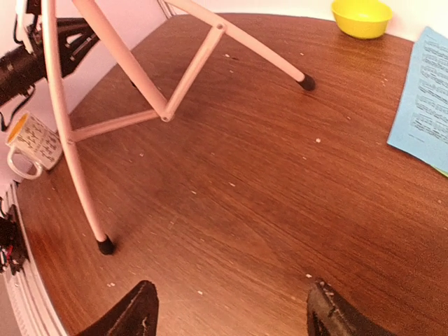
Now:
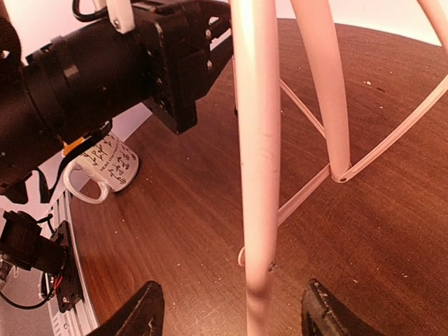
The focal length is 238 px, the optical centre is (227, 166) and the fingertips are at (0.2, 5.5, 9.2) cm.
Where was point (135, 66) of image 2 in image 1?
[36, 66]
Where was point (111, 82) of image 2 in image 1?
[26, 72]
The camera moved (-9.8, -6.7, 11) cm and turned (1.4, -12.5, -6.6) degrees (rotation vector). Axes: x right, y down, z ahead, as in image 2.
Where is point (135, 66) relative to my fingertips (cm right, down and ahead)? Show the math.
Match in image 1: (36, 66)
Lens distortion: too large to triangulate
Depth ≈ 10.4 cm
Right of the camera ≈ -4.5 cm
Down from the camera ≈ -4.9 cm
From the fingertips = (right, down, depth) - fingertips = (-4.5, -4.9, 10.4) - (0.2, 5.5, 9.2) = (-4.7, -10.4, 1.2) cm
Between the fingers? no
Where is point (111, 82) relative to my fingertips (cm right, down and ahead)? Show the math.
Match in image 1: (26, 72)
Lens distortion: too large to triangulate
Depth ≈ 10.0 cm
Right of the camera ≈ -5.6 cm
Down from the camera ≈ -4.0 cm
From the fingertips = (right, down, depth) - fingertips = (-5.6, -4.0, 10.0) - (0.2, 5.5, 9.2) = (-5.8, -9.5, 0.8) cm
Between the fingers? no
